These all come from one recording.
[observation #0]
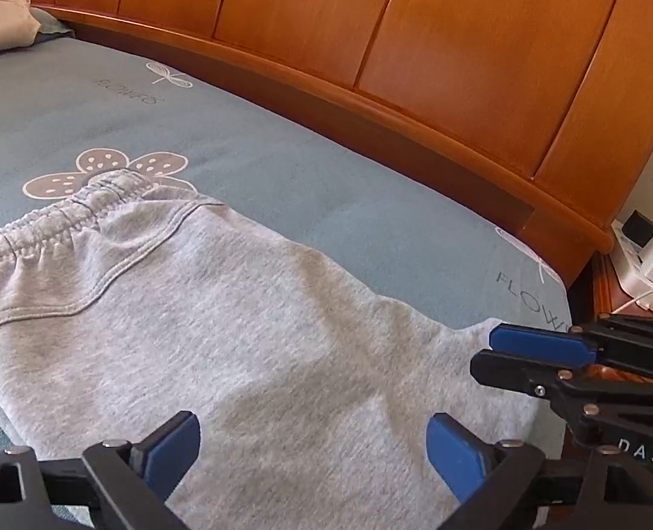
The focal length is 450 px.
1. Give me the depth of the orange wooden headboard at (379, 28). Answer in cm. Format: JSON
{"result_cm": 53.5}
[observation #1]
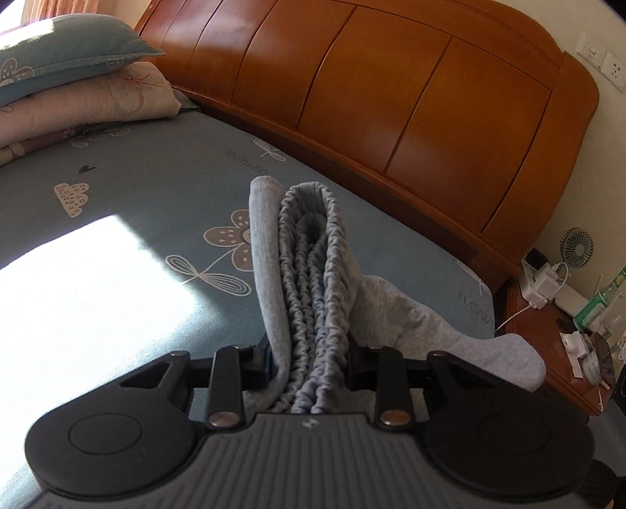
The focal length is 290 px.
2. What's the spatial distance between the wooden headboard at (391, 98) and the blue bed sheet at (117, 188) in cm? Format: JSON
{"result_cm": 60.3}
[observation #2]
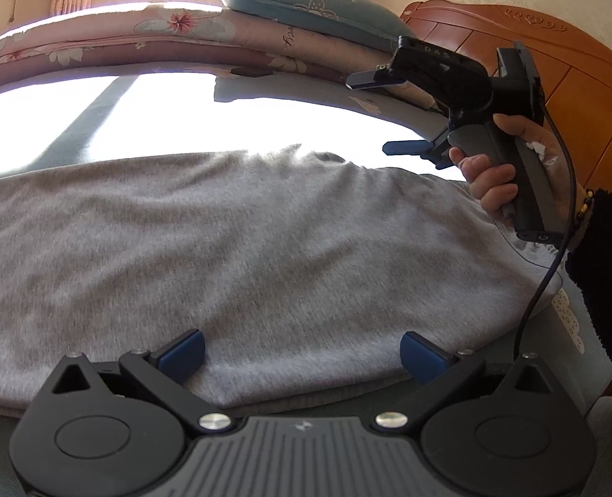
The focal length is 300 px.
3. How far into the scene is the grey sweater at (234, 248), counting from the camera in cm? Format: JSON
{"result_cm": 19.5}
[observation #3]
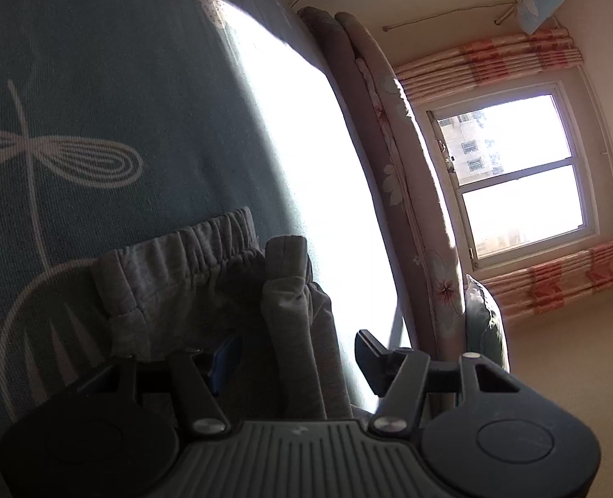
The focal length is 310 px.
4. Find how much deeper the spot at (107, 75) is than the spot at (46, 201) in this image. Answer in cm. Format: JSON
{"result_cm": 3.4}
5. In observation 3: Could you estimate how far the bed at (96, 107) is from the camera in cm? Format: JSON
{"result_cm": 11.7}
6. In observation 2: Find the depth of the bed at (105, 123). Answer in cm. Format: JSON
{"result_cm": 30.4}
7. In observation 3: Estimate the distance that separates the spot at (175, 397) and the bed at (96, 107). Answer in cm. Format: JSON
{"result_cm": 14.1}
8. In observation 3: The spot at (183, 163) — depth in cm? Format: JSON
{"result_cm": 17.1}
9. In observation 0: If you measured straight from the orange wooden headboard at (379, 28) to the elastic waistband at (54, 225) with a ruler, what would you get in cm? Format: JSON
{"result_cm": 47.3}
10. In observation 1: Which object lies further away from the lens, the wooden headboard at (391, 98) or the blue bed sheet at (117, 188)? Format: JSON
{"result": "wooden headboard"}
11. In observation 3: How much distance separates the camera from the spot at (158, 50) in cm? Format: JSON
{"result_cm": 16.4}
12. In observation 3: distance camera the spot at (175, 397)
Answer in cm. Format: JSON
{"result_cm": 7.2}
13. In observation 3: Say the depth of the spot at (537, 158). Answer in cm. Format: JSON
{"result_cm": 208.7}
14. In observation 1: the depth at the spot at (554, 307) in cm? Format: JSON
{"result_cm": 57.9}
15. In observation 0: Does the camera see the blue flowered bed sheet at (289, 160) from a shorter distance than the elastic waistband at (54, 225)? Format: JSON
{"result": false}
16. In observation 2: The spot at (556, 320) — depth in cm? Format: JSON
{"result_cm": 24.4}
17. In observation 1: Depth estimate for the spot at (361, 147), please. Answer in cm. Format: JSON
{"result_cm": 63.9}
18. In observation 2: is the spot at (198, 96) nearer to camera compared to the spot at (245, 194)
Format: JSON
{"result": false}
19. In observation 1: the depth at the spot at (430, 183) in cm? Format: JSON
{"result_cm": 58.5}
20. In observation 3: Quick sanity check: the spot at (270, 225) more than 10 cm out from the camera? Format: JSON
{"result": true}
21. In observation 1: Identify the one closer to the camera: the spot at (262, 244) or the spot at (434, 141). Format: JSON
{"result": "spot at (262, 244)"}
